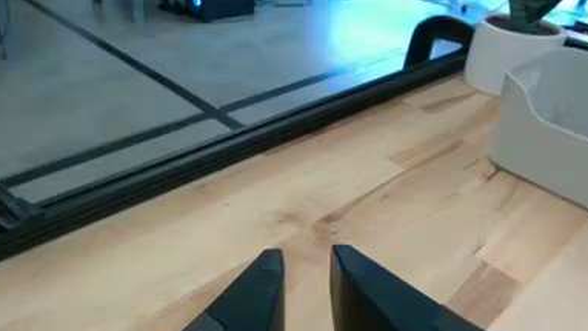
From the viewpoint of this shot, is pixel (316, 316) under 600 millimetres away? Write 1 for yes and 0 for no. 1
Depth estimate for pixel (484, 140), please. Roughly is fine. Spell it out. five hundred one millimetres
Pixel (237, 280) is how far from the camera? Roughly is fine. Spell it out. eighty-six millimetres
